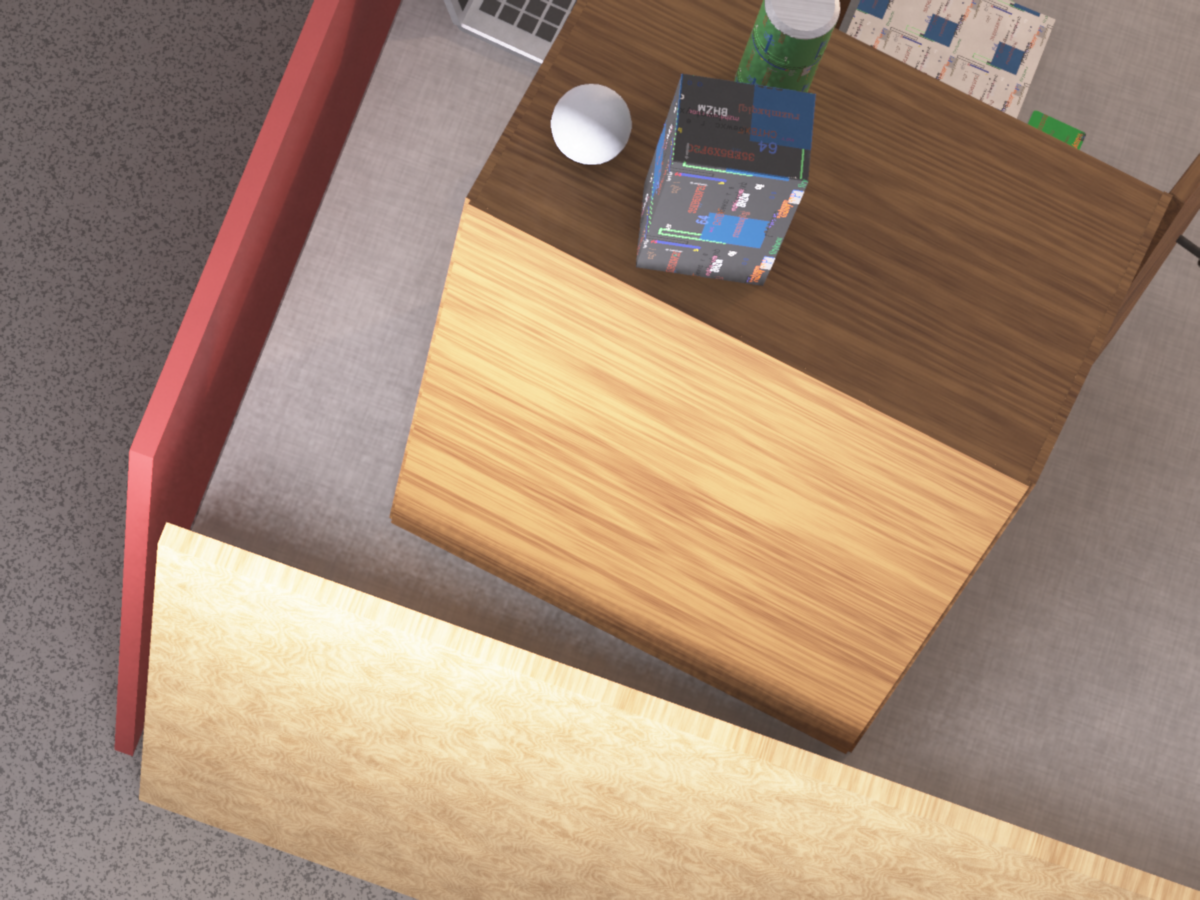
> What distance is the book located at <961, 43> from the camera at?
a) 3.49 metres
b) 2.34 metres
a) 3.49 metres
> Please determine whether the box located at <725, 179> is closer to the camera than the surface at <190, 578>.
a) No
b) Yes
b) Yes
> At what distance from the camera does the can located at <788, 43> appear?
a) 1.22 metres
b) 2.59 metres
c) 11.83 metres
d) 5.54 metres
b) 2.59 metres
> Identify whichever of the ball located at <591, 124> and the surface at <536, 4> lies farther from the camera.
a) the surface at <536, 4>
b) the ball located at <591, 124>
a) the surface at <536, 4>
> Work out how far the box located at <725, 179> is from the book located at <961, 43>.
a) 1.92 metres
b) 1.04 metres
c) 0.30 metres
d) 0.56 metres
b) 1.04 metres
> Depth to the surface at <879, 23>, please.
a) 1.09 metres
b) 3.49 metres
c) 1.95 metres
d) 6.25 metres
b) 3.49 metres
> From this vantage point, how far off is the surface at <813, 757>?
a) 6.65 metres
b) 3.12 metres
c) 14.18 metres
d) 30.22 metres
b) 3.12 metres
